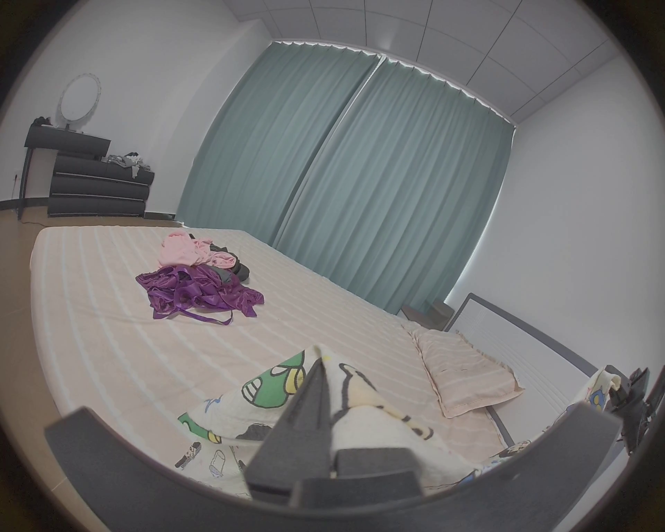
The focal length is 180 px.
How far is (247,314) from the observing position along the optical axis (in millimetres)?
558

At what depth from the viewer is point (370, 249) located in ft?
5.291

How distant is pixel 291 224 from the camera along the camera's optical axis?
166.8cm

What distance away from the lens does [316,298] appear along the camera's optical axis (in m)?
0.973

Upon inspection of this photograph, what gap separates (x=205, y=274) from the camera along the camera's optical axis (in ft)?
1.716

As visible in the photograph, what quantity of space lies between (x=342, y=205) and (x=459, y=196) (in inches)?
44.04

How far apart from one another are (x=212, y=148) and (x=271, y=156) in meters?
0.900

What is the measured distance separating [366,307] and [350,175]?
1.157m

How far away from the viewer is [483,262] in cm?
123.9

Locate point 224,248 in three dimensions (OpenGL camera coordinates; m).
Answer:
(-0.508, 0.083, -0.773)

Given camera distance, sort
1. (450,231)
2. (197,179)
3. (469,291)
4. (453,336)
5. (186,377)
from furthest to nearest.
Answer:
(197,179) > (450,231) > (469,291) > (453,336) > (186,377)

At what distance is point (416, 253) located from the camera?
1547mm

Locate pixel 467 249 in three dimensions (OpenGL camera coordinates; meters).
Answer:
(1.313, 0.156, -1.469)

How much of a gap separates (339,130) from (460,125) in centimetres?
123.8

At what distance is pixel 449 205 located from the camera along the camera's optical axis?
1429mm

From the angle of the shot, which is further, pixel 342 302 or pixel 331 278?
pixel 331 278

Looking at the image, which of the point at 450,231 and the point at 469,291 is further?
the point at 450,231

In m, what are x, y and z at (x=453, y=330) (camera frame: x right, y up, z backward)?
(0.944, -0.500, -1.171)

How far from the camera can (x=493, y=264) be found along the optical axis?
1102 millimetres

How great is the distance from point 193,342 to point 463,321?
155.3 cm

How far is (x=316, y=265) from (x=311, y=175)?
854 mm

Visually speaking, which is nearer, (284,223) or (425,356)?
(425,356)

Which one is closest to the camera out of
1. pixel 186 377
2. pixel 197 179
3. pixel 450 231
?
pixel 186 377
